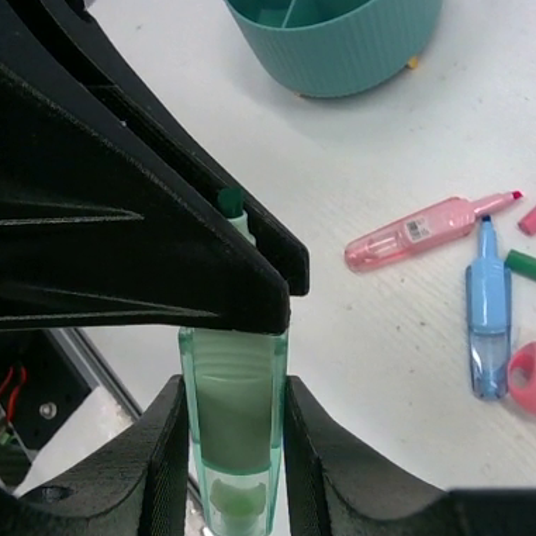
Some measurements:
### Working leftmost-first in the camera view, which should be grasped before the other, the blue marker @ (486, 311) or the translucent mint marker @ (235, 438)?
The translucent mint marker

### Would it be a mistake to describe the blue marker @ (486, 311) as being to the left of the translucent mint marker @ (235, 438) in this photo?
Yes

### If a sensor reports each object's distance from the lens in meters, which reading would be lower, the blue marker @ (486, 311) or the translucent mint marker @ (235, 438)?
The translucent mint marker

